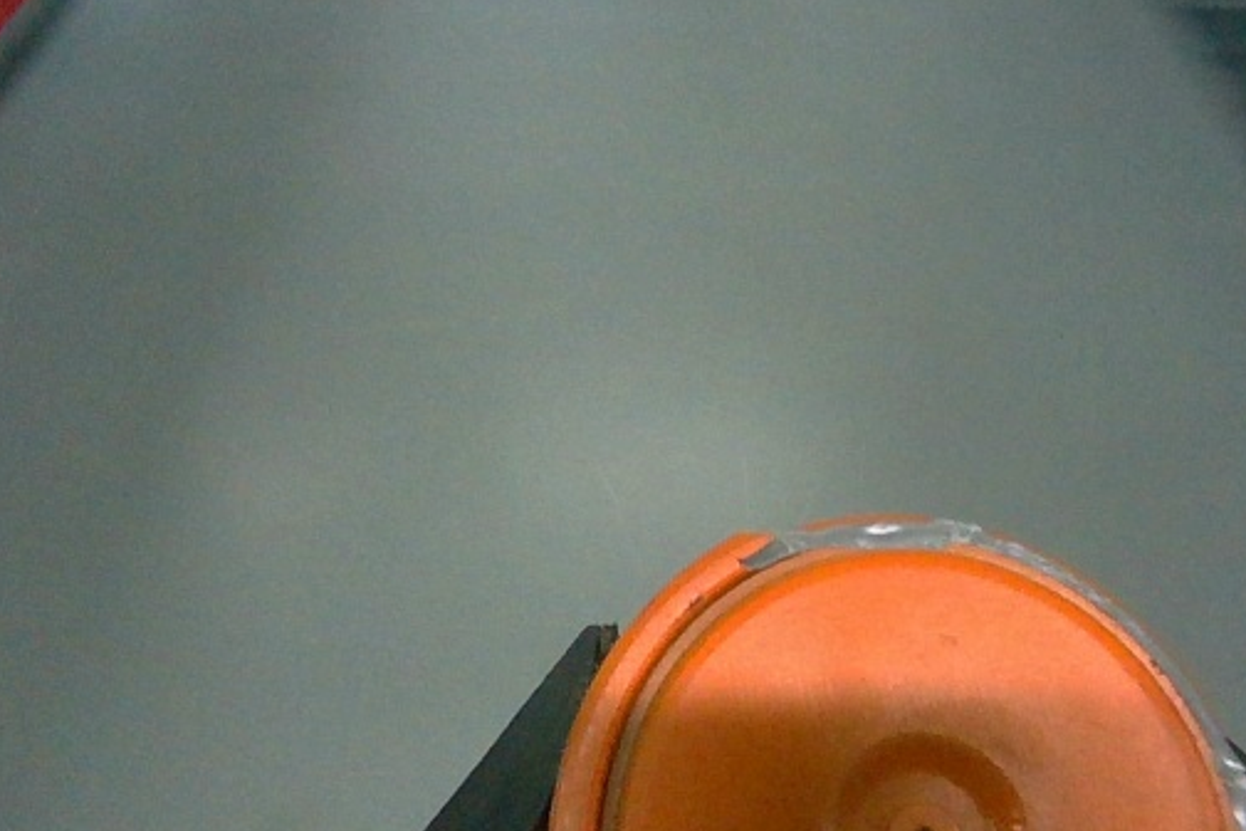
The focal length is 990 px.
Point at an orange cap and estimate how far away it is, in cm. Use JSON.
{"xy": [883, 767], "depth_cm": 6.4}
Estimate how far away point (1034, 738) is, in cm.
6.6
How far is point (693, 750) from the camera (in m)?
0.065
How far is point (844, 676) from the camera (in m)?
0.066
